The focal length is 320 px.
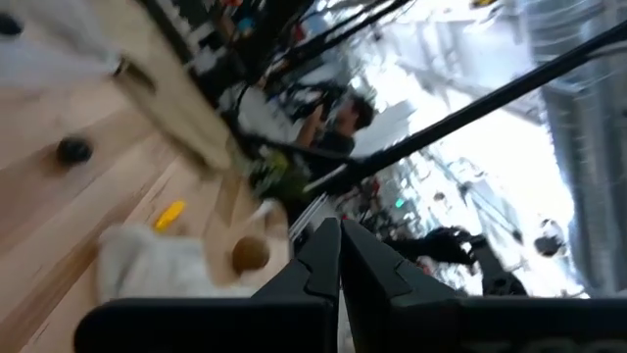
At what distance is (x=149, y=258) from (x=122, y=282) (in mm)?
25

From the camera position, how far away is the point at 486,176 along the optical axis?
3.83 m

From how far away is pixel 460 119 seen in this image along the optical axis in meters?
0.75

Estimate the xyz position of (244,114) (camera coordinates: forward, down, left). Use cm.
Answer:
(76.3, -15.6, 17.1)

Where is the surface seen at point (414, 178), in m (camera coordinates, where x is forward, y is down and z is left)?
(4.222, -0.006, -1.320)

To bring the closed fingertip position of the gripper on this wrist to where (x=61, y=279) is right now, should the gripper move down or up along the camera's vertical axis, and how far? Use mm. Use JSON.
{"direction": "down", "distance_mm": 52}

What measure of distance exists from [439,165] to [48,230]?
4.33m

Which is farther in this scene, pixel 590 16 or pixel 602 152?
pixel 602 152

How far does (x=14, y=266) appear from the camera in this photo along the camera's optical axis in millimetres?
201

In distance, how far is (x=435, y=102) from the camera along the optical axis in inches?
153.91

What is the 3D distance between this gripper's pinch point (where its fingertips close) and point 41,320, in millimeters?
217

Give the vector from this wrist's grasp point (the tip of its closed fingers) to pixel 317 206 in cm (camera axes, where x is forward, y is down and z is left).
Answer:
(71.6, 5.1, 0.4)

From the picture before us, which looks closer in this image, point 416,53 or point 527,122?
point 527,122

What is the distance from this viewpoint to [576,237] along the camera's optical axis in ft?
8.81

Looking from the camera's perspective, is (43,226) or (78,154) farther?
(78,154)

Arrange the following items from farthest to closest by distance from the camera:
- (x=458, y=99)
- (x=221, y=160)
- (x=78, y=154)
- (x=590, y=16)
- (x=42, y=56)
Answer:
(x=458, y=99) → (x=590, y=16) → (x=221, y=160) → (x=42, y=56) → (x=78, y=154)

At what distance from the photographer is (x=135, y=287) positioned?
0.24m

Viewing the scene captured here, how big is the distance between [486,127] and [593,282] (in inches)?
69.73

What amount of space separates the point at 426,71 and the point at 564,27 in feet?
6.90

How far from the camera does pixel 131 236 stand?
253 millimetres

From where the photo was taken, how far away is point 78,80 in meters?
0.34

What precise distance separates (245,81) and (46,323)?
0.60 meters

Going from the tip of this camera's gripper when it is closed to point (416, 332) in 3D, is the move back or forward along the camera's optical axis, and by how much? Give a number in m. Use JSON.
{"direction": "back", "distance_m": 0.061}

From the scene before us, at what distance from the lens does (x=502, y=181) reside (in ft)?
12.10

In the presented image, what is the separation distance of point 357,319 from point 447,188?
4313 mm

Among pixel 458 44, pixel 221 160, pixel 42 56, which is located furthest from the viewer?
pixel 458 44

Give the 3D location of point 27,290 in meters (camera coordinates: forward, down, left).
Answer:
(0.201, 0.071, 0.184)
